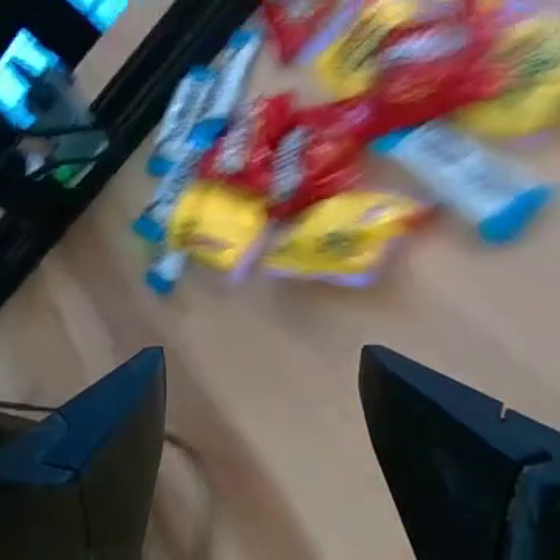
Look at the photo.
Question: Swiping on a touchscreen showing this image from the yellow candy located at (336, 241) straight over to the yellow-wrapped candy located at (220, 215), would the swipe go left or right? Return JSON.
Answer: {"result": "left"}

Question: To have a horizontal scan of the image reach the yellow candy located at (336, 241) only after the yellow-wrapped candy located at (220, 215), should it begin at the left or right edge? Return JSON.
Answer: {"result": "left"}

